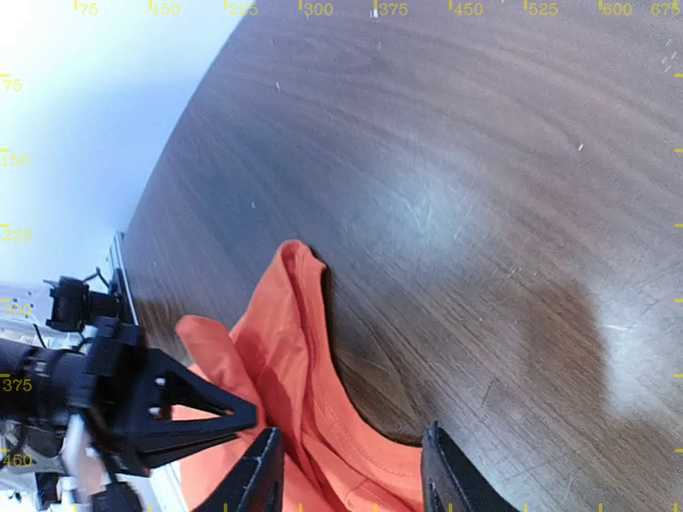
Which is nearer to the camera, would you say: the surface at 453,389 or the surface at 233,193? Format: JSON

{"estimate": "surface at 453,389"}

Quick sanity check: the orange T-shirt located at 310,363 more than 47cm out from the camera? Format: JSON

{"estimate": false}

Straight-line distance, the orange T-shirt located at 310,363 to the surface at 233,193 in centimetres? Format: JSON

{"estimate_cm": 22.5}

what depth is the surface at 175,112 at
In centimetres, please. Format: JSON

{"estimate_cm": 60.7}

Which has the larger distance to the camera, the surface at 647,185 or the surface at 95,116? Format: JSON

{"estimate": "surface at 95,116"}

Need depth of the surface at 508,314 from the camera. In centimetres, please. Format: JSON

{"estimate_cm": 18.8}

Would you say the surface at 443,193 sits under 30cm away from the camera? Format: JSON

{"estimate": true}

